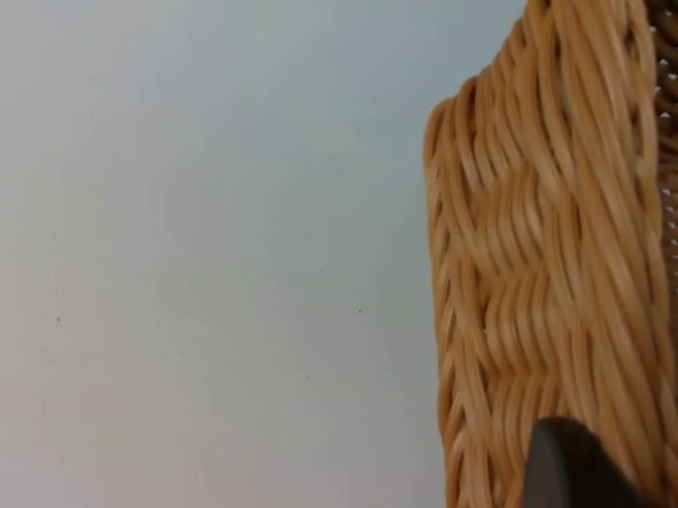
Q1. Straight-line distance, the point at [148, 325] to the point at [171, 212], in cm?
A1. About 4.9 cm apart.

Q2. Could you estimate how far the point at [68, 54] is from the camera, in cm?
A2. It's roughly 29.7 cm from the lens.

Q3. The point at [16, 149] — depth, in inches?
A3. 10.8 in, roughly.

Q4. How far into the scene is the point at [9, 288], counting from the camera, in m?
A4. Its depth is about 0.259 m.

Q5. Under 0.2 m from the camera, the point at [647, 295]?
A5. yes

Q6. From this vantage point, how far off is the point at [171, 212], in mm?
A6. 297 mm, roughly.

